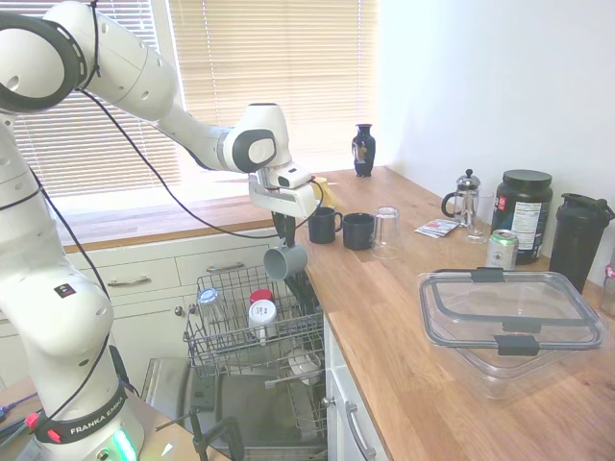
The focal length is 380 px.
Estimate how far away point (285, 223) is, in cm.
92.2
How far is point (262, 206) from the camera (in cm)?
94.5
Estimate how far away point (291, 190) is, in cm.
83.2
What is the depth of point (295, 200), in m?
0.85
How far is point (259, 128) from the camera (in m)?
0.77
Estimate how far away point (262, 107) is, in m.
0.78
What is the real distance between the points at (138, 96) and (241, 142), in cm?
21.2
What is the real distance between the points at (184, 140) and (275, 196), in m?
0.24
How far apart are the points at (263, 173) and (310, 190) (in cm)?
11.3
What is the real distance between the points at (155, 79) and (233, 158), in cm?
21.3
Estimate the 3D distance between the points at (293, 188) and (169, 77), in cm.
33.6
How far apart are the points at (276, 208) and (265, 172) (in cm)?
10.5
